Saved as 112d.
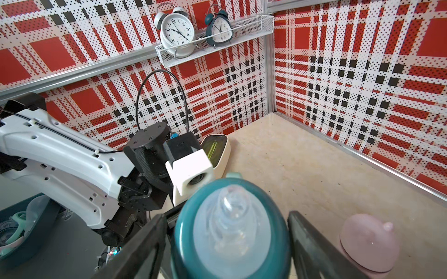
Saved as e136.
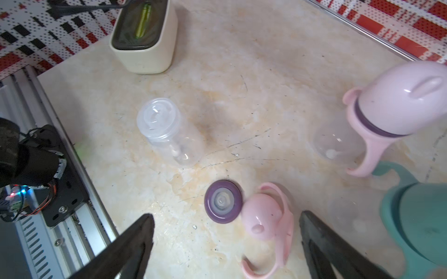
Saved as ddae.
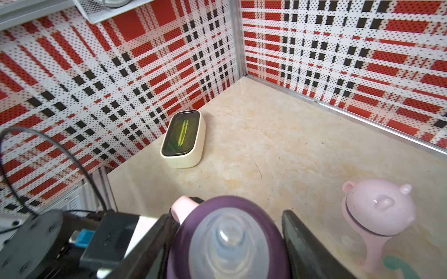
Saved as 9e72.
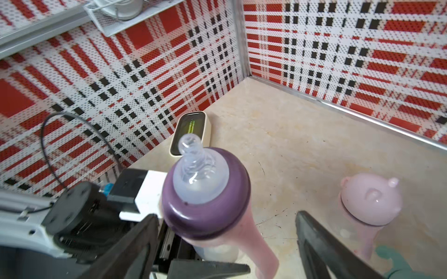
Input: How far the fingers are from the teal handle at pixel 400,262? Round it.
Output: 0.30 m.
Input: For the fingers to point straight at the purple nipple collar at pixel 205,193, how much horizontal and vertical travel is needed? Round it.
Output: Left: 0.01 m, up: 0.02 m.
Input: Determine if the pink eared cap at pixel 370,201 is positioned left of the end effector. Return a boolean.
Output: False
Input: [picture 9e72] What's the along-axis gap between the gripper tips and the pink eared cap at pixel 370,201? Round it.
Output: 0.10 m.
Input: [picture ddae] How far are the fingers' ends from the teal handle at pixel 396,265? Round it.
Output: 0.31 m.
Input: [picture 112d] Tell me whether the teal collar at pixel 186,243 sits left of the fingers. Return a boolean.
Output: True
